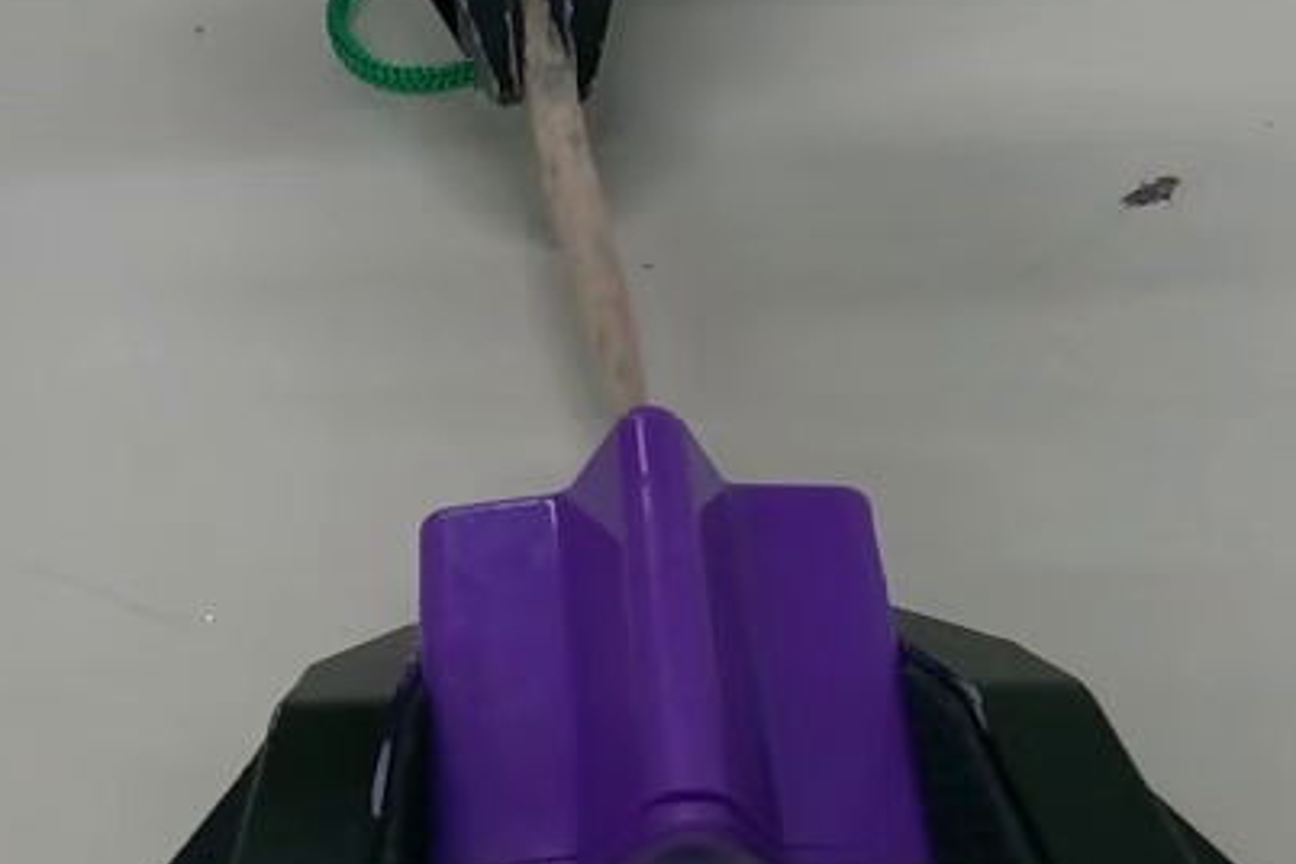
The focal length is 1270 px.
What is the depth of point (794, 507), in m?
0.08
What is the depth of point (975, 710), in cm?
7.2
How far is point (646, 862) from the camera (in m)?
0.07
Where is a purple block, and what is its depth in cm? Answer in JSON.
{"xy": [672, 752], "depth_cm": 6.9}
